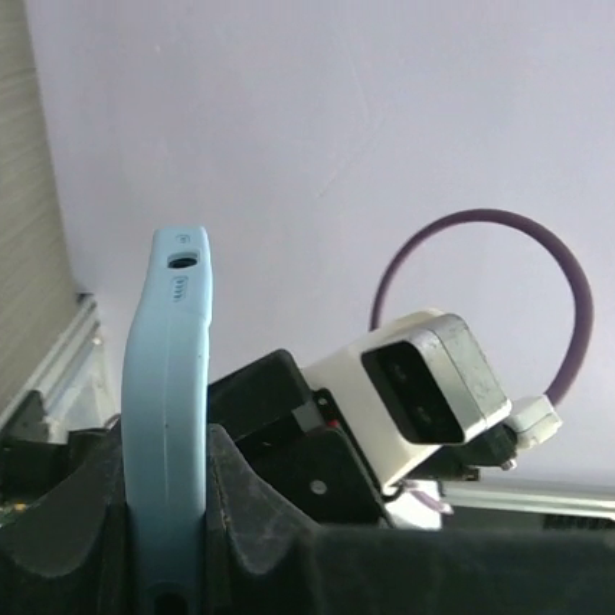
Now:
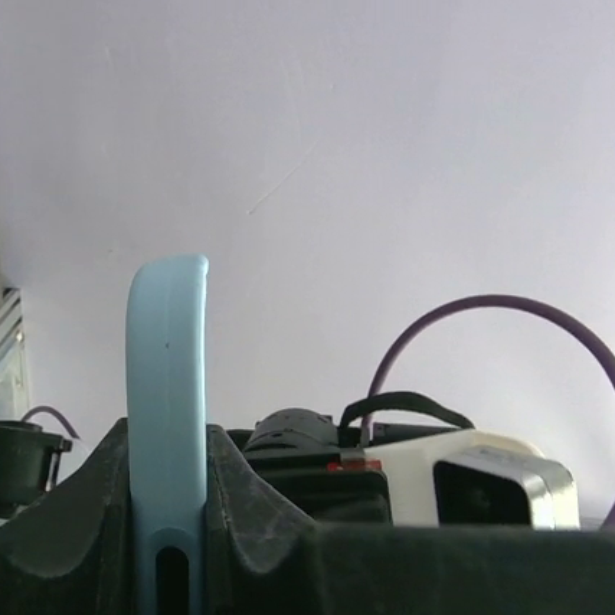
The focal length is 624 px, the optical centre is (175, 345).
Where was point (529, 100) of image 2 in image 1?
out of view
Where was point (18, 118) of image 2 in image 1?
[75, 127]
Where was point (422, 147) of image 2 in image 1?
[505, 105]
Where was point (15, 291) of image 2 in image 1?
[89, 297]
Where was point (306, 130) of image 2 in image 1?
[372, 102]
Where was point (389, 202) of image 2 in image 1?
[471, 169]
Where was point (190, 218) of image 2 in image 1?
[257, 208]
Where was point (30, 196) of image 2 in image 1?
[95, 202]
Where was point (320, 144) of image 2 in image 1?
[389, 116]
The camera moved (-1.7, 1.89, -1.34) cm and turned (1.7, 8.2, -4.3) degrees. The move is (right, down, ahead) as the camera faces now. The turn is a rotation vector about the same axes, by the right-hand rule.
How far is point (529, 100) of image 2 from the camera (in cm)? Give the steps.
In image 1: out of view, so can't triangulate
Estimated depth ~ 67.0 cm
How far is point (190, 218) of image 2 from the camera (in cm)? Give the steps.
In image 1: (257, 208)
Lens distortion: small
Without the rotation = (257, 208) rotated by (-1.7, -8.2, 4.3) degrees = (176, 232)
Shift in x = 176 - 190 = -14 px
Pixels from centre = 176 - 175 = 1 px
Depth = (focal length * move right - pixels from centre * move ahead) / shift = (624 * (-1.7) - 1 * (-1.34)) / (-14) = (-1060.8 - (-1.34)) / (-14) = -1059.46 / (-14) = 75.7 cm
